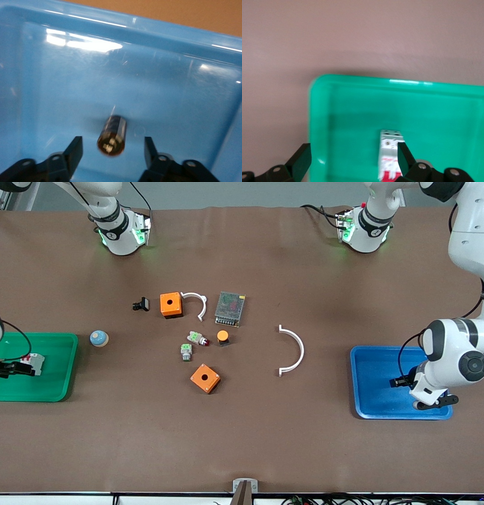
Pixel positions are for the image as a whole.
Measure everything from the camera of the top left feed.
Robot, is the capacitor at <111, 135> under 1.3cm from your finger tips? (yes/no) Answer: No
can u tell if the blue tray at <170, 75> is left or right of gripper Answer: Right, that's it.
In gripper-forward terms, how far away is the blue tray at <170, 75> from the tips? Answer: Estimated 2.0cm.
